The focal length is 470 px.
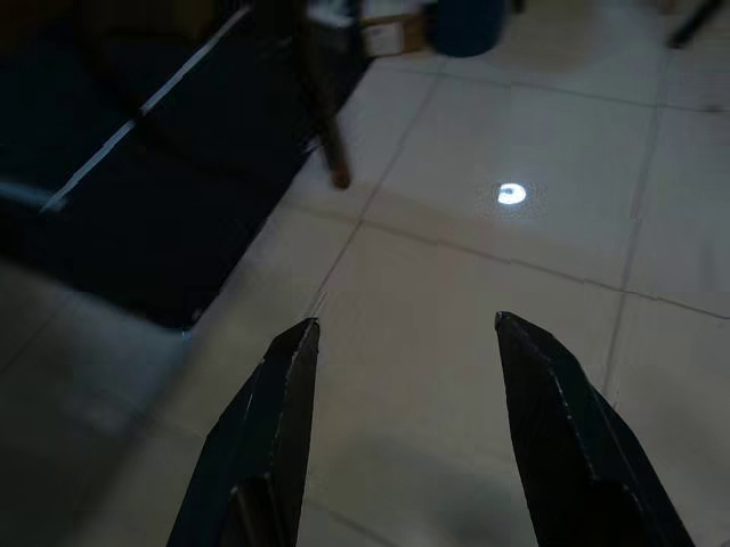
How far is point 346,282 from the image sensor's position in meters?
0.94

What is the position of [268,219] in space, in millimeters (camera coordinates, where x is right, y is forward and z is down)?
(-226, 1055, -122)

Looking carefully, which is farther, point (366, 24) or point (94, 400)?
point (366, 24)

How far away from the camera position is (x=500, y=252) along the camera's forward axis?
3.054 ft

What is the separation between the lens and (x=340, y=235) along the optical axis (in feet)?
3.29

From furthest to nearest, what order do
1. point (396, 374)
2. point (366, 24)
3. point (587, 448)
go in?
point (366, 24), point (396, 374), point (587, 448)

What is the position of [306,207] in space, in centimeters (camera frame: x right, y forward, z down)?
(-14.1, 105.9, -14.8)

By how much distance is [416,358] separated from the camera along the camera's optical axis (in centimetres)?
83.9

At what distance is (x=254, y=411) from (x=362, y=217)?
958 millimetres

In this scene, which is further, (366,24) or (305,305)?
(366,24)

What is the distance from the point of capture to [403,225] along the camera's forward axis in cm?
99.5

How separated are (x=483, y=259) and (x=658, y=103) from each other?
61.8cm

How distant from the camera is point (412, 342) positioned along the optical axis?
85.4 cm

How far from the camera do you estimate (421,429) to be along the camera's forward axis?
78.0 centimetres

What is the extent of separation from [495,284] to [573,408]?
84.6 cm

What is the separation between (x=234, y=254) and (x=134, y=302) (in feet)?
0.75

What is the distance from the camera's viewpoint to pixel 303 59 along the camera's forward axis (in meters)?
0.83

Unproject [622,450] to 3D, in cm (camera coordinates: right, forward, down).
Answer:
(3.8, 6.9, 2.7)

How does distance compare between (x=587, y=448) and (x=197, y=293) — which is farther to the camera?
(x=197, y=293)

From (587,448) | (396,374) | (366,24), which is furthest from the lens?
(366,24)

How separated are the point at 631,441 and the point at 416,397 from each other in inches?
29.95

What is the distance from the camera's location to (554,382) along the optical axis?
86mm

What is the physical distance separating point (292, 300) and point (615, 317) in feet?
1.99
